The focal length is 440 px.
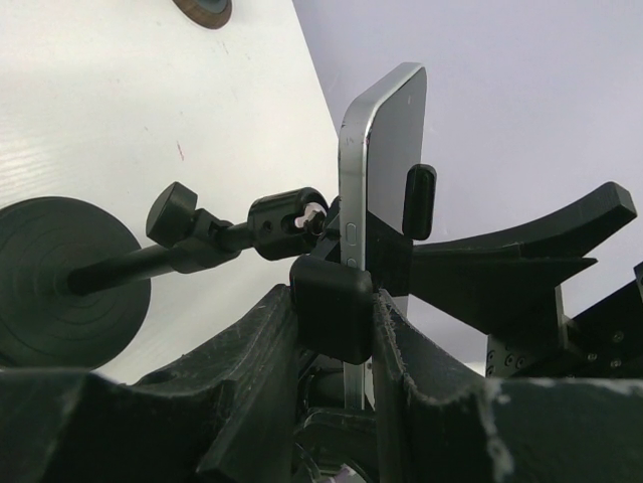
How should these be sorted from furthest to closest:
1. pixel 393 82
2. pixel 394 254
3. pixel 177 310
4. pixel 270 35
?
pixel 270 35 → pixel 177 310 → pixel 394 254 → pixel 393 82

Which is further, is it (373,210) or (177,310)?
(177,310)

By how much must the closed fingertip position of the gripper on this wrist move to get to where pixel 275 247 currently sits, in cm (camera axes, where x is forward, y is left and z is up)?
(4.4, 2.5, 1.6)

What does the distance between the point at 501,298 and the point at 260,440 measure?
17.2 cm

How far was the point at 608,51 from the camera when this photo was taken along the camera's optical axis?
50.1 cm

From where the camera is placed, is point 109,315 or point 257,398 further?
point 109,315

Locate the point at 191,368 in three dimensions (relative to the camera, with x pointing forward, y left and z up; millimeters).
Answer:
(80, 24, -23)

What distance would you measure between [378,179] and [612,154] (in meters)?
0.544

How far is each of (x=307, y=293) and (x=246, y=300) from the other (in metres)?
0.302

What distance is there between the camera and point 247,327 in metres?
0.106

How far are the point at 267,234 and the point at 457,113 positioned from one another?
495mm

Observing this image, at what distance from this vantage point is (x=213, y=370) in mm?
80

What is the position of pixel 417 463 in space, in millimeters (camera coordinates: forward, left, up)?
(54, -12, -28)

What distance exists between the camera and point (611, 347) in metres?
0.177

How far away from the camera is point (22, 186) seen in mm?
278

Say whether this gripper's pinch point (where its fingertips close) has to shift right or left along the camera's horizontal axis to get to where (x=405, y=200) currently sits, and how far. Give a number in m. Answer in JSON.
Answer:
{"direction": "right", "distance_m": 0.031}

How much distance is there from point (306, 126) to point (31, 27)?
1.065ft

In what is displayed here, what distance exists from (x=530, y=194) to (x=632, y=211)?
45.6 centimetres

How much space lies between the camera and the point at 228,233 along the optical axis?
21.3 cm

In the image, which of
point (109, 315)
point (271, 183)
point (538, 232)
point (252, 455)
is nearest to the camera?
point (252, 455)

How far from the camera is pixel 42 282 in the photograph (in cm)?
26.5

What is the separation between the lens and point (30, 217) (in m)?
0.269

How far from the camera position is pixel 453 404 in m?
0.036

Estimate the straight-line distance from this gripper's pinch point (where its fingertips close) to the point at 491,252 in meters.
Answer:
0.098

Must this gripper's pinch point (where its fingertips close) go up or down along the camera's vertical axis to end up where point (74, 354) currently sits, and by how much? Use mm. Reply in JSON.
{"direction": "down", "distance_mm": 50}

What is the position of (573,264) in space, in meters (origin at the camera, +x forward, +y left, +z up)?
(0.194, -0.117, -0.010)

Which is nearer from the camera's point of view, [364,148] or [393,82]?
[364,148]
